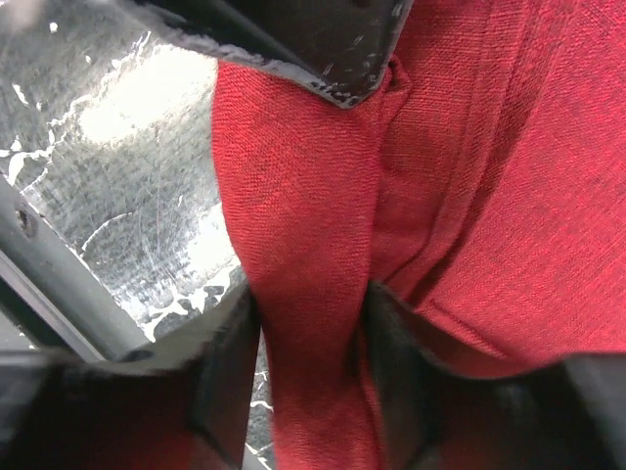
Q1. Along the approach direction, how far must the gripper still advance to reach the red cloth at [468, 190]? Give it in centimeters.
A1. The red cloth at [468, 190]: 1.7 centimeters.

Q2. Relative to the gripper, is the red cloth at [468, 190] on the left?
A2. no

